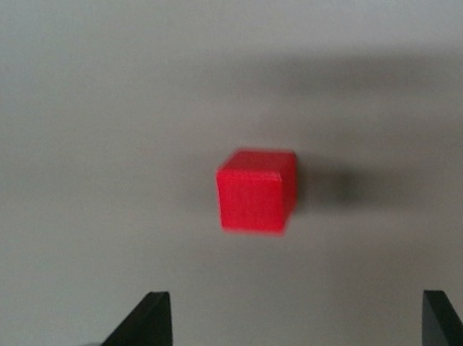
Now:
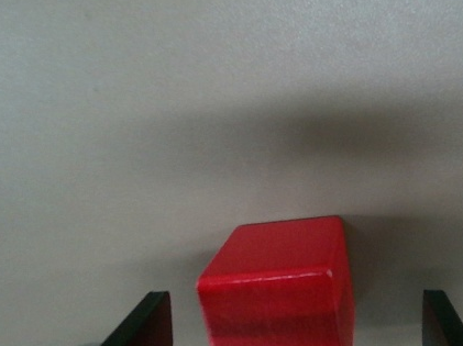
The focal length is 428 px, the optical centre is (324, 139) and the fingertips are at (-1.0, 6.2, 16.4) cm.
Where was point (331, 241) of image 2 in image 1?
[286, 164]
